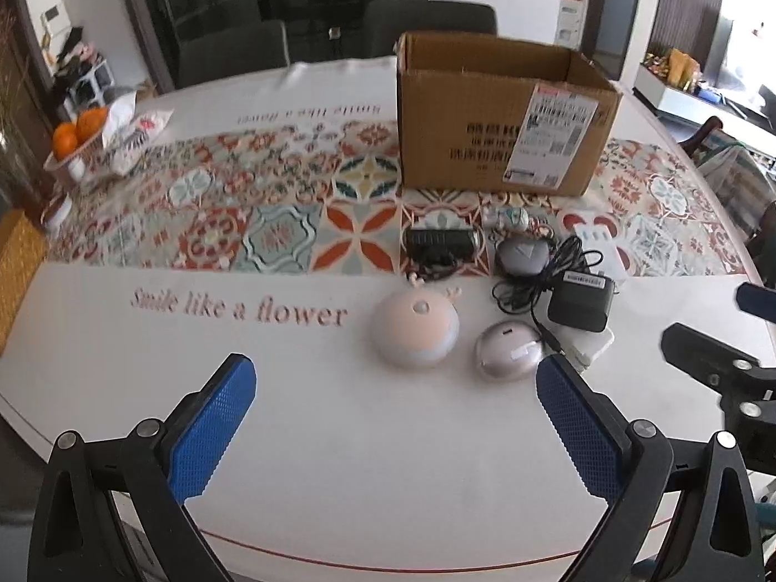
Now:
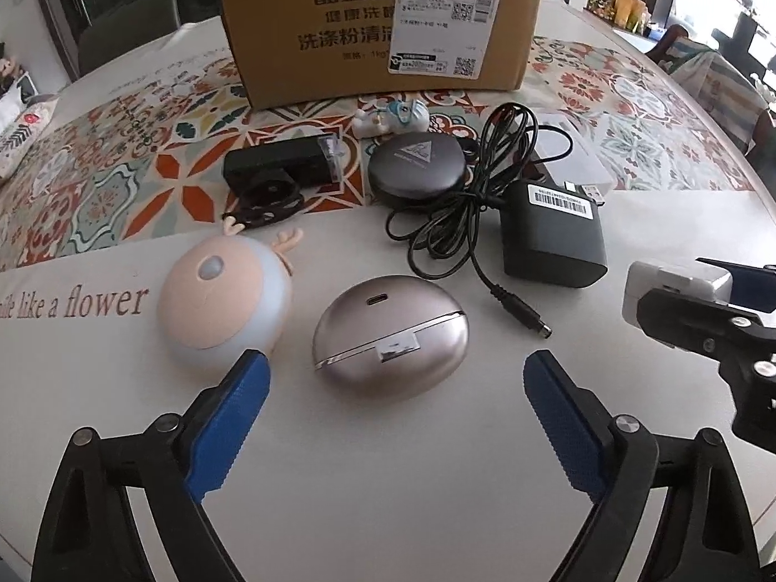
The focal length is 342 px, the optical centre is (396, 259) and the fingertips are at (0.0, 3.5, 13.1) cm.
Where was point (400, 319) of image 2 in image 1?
[519, 342]
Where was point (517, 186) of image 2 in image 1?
[563, 272]
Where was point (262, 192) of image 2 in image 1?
[433, 260]
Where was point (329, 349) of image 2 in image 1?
[483, 356]
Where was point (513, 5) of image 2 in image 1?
[589, 145]
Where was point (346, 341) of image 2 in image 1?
[493, 352]
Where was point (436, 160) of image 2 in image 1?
[533, 256]
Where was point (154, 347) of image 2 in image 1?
[363, 349]
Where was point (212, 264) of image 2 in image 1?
[421, 305]
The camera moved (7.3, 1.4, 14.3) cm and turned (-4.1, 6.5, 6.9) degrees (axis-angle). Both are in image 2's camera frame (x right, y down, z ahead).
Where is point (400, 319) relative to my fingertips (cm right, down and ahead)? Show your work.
Match in image 1: (519, 342)
Lens distortion: too large to triangulate
Depth by eye ≈ 12.6 cm
Right of the camera = (x - centre x) × depth / focal length = (400 - 396) × 12.6 / 342 = 0.1 cm
Down from the camera = (y - centre y) × depth / focal length = (319 - 259) × 12.6 / 342 = 2.2 cm
From the fingertips = (right, down, depth) - fingertips = (0.1, 2.2, 12.6) - (0.0, 3.5, 13.1) = (0.1, -1.3, -0.5) cm
Between the fingers? maybe
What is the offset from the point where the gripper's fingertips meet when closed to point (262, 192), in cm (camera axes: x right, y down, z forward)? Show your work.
Match in image 1: (433, 260)
Lens distortion: small
Without the rotation = (433, 260) rotated by (4.1, -6.5, -6.9) degrees = (393, 233)
Parallax in x = 393 - 262 = 131 px
Pixels from centre = 393 - 396 = -3 px
Depth = (focal length × move right - pixels from centre × move ahead) / parallax = (342 × 7.3 - (-3) × 14.3) / 131 = (2496.6 - (-42.9)) / 131 = 2539.5 / 131 = 19.4 cm
Right of the camera ≈ -8.1 cm
Down from the camera ≈ -4.1 cm
From the fingertips = (right, down, depth) - fingertips = (-8.1, -4.1, 19.4) - (0.0, 3.5, 13.1) = (-8.1, -7.6, 6.3) cm
Between the fingers? no
